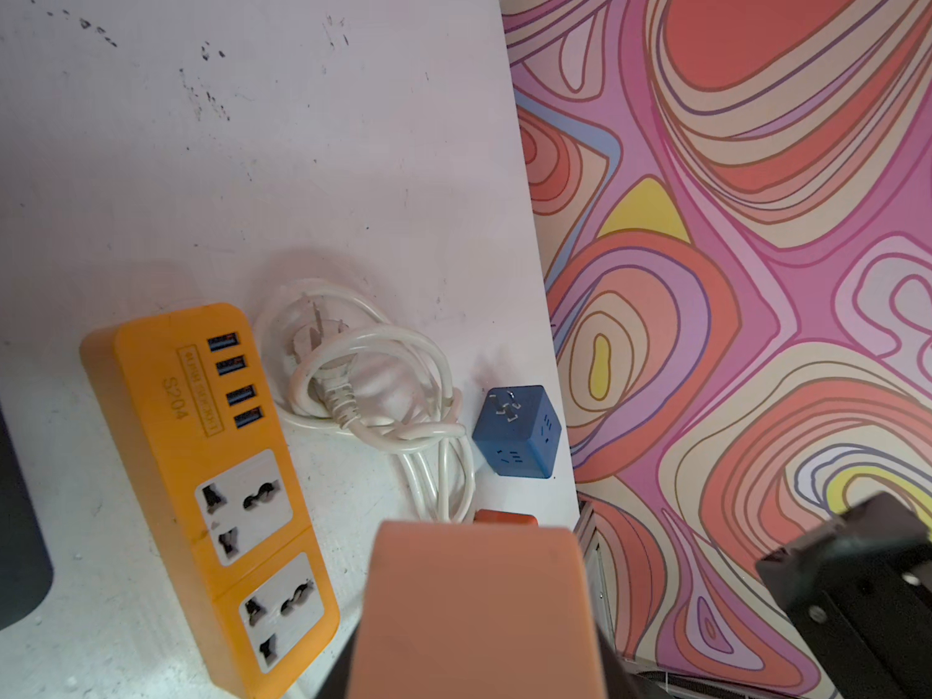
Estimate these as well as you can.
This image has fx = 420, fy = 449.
When you look at this photo, can you tell me which of the two, the orange strip at (215,497) or the blue cube at (517,432), is positioned farther away from the camera that took it?
the blue cube
Measure the width of the blue cube at (517,432) from the image. Give it in centimetres.
8.4 cm
What's the spatial distance between the blue cube at (517,432) and the orange strip at (215,497)? Give it in centimetres.
25.5 cm
